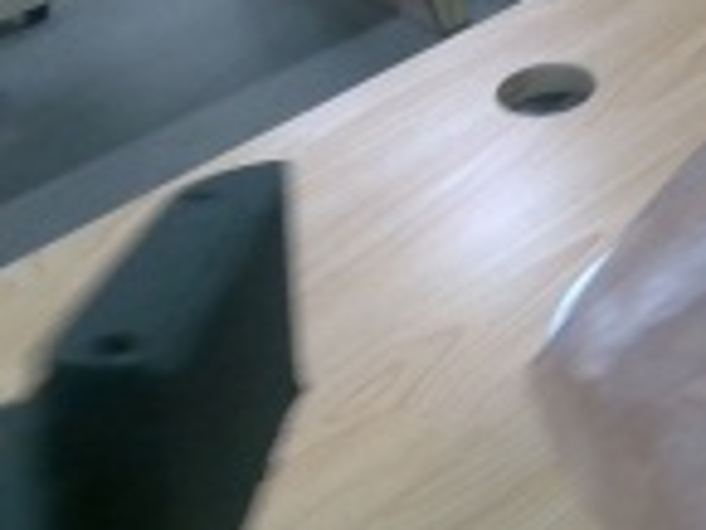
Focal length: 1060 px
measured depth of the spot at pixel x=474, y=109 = 510 millimeters.
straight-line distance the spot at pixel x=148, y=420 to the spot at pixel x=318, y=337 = 334 millimeters.
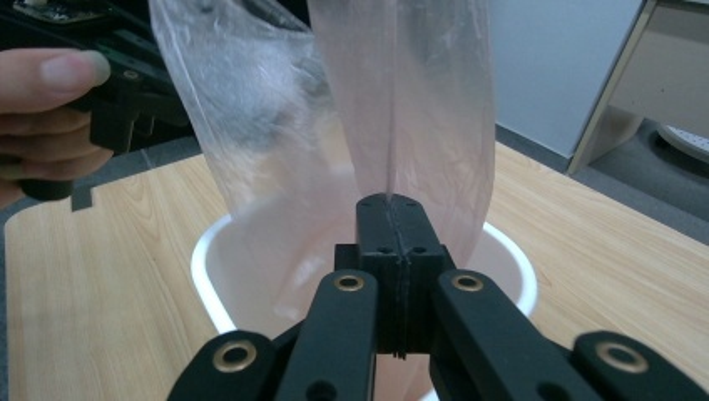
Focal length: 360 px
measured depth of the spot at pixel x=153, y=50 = 179 millimeters.
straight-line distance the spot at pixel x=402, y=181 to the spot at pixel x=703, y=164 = 2102 millimeters.
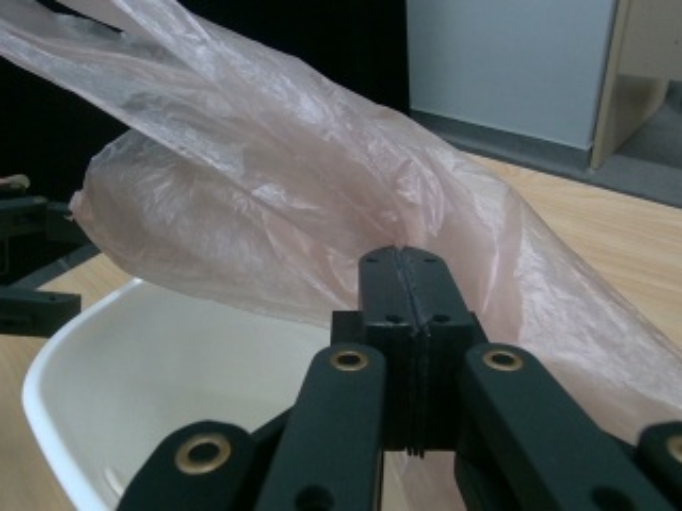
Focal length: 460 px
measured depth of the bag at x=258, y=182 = 153 millimeters.
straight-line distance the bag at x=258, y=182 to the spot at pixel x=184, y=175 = 38 millimeters.
